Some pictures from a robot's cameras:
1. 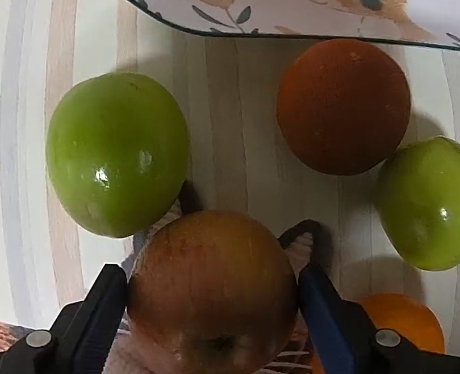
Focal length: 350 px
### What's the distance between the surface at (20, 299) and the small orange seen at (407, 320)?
approx. 18.3 centimetres

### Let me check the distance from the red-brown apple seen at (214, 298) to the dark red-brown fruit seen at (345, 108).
approx. 7.4 centimetres

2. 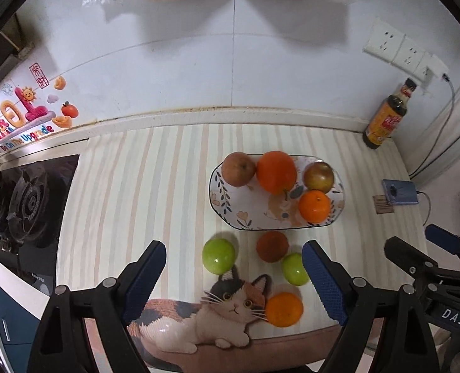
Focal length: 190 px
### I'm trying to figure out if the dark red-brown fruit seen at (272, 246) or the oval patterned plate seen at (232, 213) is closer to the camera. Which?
the dark red-brown fruit

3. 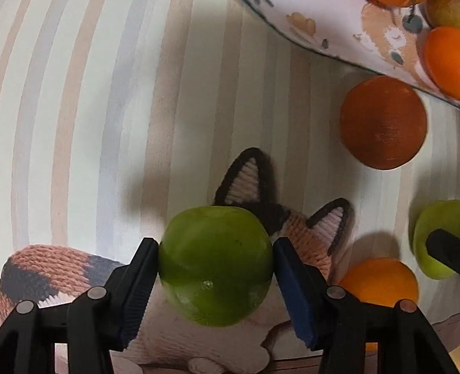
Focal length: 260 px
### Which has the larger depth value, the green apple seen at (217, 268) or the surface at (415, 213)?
the surface at (415, 213)

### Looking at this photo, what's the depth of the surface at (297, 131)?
approx. 14.9 centimetres

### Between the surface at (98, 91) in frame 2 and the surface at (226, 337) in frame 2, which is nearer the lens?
the surface at (226, 337) in frame 2

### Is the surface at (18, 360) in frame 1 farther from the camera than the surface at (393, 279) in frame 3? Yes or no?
no

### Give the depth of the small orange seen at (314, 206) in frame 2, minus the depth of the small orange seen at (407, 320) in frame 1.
19.0 centimetres

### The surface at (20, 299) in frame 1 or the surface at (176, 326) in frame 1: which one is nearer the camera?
the surface at (176, 326) in frame 1

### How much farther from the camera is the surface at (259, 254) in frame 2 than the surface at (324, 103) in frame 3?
15.0 centimetres

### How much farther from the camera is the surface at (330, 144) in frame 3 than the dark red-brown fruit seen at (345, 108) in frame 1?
4.1 centimetres

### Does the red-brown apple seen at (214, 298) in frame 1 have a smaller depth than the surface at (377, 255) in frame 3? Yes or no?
yes

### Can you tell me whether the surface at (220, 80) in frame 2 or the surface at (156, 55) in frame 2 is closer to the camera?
the surface at (156, 55) in frame 2

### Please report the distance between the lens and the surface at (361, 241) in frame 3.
approx. 15.9 centimetres

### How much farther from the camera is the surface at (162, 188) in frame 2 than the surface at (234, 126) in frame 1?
22.8 centimetres

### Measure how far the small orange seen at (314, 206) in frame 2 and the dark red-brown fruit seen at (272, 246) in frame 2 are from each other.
approx. 10.3 centimetres

